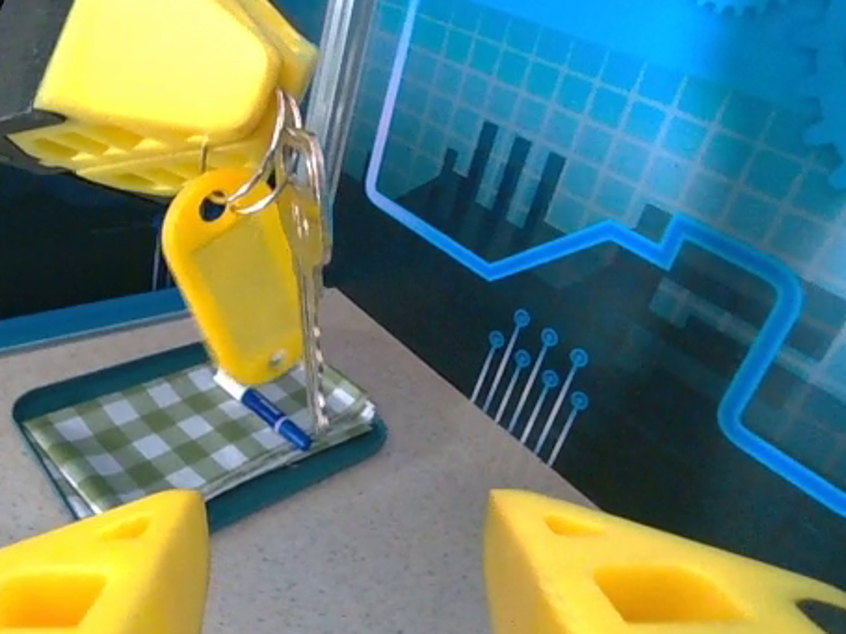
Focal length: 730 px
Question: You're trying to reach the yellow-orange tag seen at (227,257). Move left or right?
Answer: left

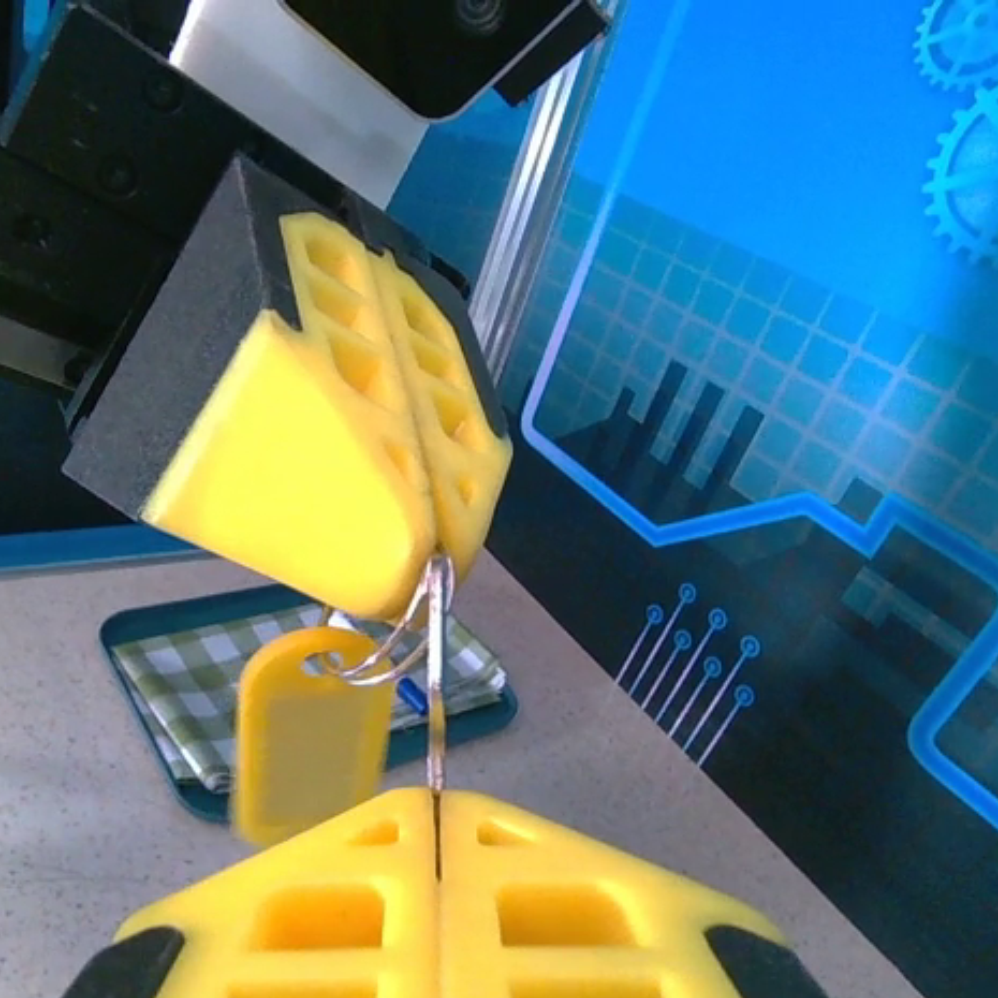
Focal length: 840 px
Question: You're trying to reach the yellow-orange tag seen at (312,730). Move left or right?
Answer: left

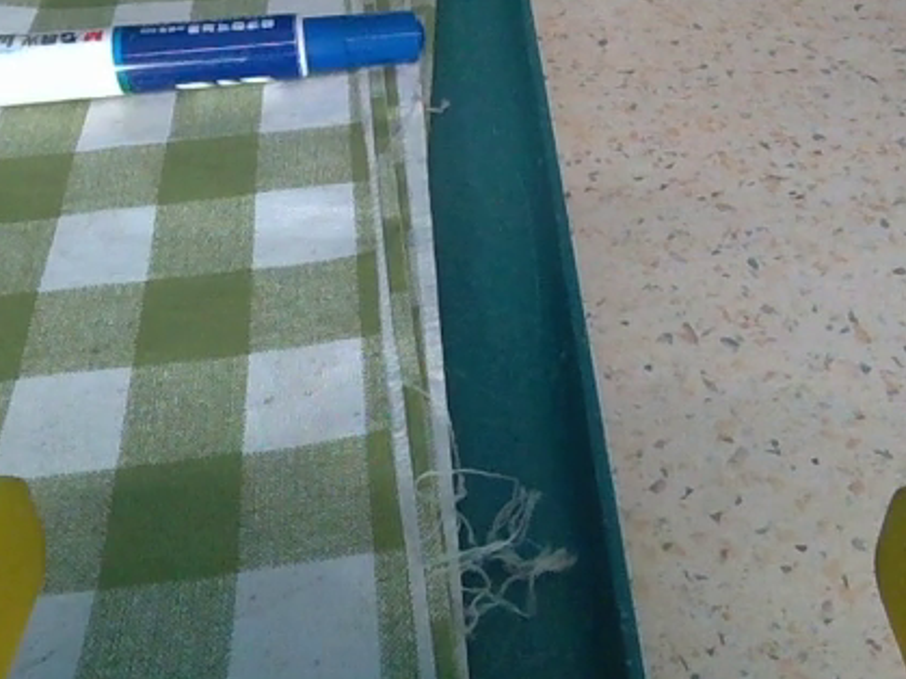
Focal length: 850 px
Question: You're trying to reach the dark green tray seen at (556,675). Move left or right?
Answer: right

